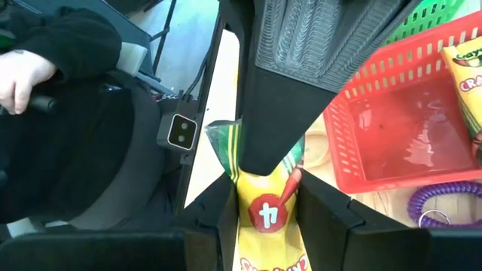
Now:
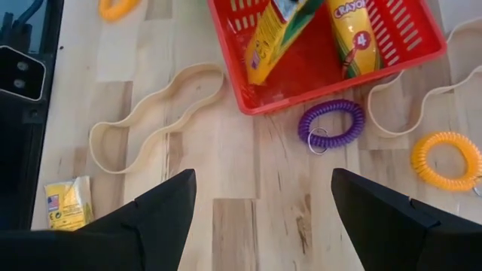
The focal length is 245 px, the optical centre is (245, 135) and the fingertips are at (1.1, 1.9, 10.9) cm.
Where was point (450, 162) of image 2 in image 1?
out of view
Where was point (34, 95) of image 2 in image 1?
[188, 146]
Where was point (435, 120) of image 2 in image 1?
out of view
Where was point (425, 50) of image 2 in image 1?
out of view
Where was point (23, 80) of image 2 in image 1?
[183, 135]
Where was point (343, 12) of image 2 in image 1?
[473, 85]
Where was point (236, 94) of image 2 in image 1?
[334, 169]
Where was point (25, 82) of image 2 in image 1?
[184, 136]
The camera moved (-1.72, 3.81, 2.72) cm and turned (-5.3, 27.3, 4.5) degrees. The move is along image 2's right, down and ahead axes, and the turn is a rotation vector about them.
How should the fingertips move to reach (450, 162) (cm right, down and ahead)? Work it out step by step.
In image 1: out of view, so can't triangulate
Depth by eye ≈ 20.7 cm
Right of the camera ≈ 17.5 cm
Down from the camera ≈ 2.3 cm
Offset = (right, down, depth) - fingertips = (17.5, 2.3, 20.7) - (1.1, 1.9, 10.9) = (16.4, 0.4, 9.8) cm
Would closing now pinch that exact spot? no
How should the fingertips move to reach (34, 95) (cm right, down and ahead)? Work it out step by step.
In image 1: (188, 146)
Lens distortion: small
Without the rotation = (188, 146) rotated by (5.3, -27.3, -4.5) degrees = (37, 134)
Shift in y = 134 - 95 = 39 px
Pixels from centre = 134 - 135 = -1 px
Depth = (focal length · move down - pixels from centre · move ahead) / shift = (245 · 3.81 - (-1) · 2.72) / 39 = (933.45 - (-2.72)) / 39 = 936.17 / 39 = 24.0 cm
Right of the camera ≈ -21.1 cm
Down from the camera ≈ -3.9 cm
Offset = (right, down, depth) - fingertips = (-21.1, -3.9, 24.0) - (1.1, 1.9, 10.9) = (-22.2, -5.8, 13.1) cm
Would closing now pinch that exact spot? no
